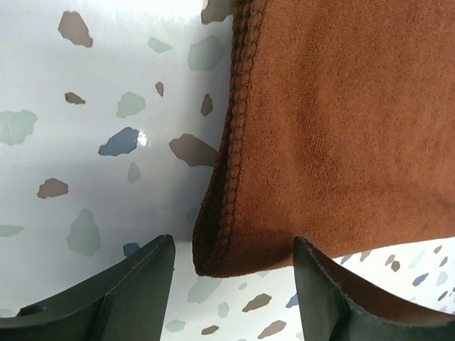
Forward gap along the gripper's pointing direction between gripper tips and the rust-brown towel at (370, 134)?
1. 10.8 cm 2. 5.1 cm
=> 2
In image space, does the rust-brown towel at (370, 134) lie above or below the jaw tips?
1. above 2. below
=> 1
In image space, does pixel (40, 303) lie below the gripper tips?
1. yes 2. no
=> 1
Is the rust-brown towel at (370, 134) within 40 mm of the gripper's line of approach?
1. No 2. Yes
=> 1
